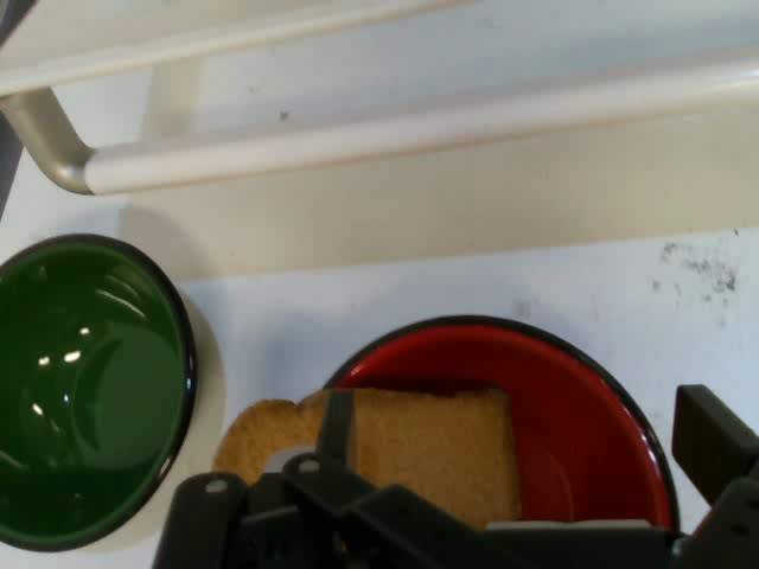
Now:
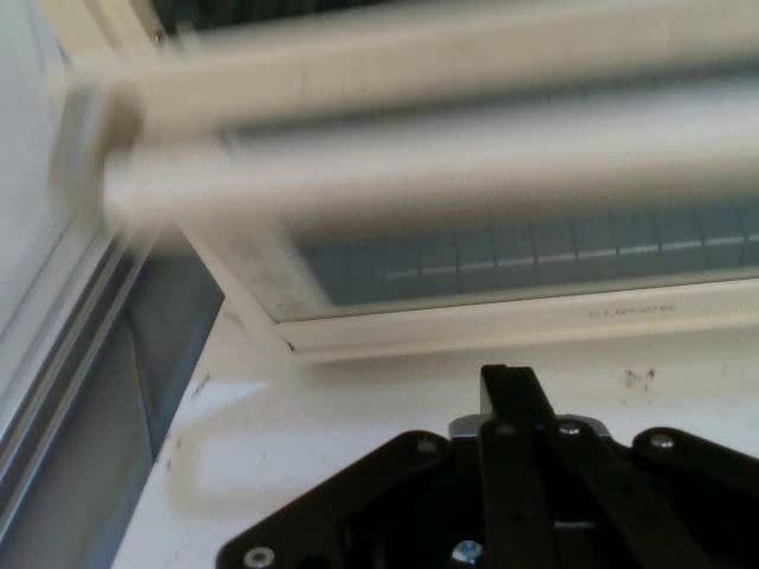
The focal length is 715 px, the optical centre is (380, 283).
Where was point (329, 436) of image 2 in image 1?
out of view
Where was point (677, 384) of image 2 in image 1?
out of view
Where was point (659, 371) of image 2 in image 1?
out of view
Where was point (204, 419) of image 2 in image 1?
out of view
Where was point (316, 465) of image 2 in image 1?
out of view
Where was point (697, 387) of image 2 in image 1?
out of view
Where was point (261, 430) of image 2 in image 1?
out of view
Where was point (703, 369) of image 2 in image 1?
out of view
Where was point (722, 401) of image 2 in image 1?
out of view
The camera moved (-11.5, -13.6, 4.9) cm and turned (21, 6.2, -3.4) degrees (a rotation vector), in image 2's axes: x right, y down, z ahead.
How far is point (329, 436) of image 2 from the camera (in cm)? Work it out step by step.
Match in image 1: out of view, so can't triangulate
Depth ≈ 44.8 cm
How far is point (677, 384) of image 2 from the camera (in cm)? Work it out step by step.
Match in image 1: out of view, so can't triangulate
Depth ≈ 42.4 cm
